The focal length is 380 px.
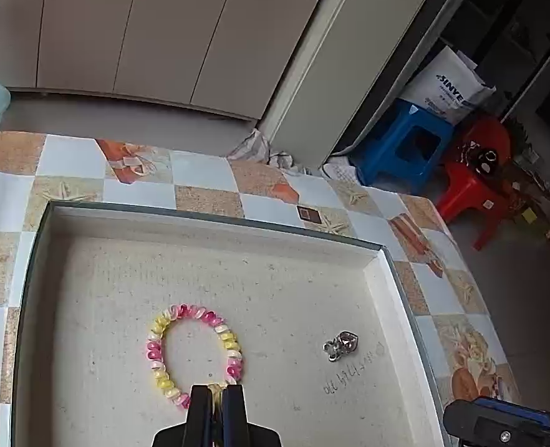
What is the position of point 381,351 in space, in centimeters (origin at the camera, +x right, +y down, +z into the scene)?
(9.5, 10.7, 31.1)

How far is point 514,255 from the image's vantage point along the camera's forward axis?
6.973 ft

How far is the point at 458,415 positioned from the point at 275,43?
133.8 centimetres

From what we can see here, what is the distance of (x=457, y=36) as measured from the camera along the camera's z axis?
153.4 centimetres

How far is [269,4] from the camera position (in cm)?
114.9

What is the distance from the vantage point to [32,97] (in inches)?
46.97

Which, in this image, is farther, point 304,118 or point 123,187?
point 304,118

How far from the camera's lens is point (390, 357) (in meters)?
0.314

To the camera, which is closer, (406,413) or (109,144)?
(406,413)

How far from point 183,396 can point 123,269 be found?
10.2cm

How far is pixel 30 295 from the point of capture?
7.39 inches

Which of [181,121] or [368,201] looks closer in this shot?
[368,201]

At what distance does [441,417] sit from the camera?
0.254 metres

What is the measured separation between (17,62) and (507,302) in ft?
7.732

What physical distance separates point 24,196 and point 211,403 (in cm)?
25.9

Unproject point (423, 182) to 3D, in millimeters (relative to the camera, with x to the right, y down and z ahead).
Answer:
(698, -214, 1725)

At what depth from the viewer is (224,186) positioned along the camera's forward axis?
371 millimetres
